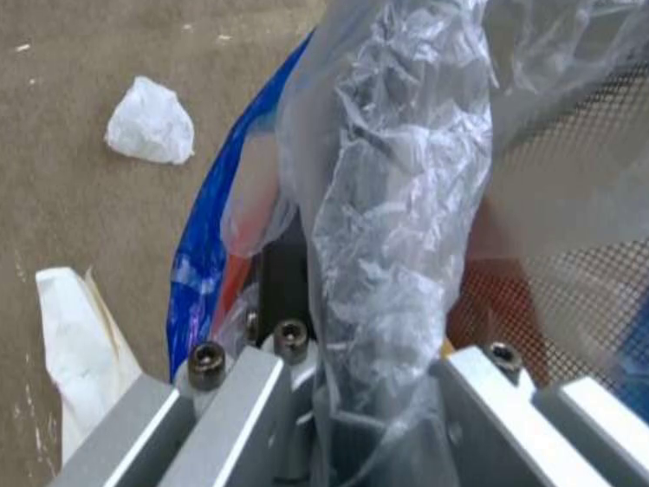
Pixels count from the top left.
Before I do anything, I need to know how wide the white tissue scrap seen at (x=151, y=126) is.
9.8 cm
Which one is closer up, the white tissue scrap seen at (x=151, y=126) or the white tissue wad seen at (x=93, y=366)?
the white tissue wad
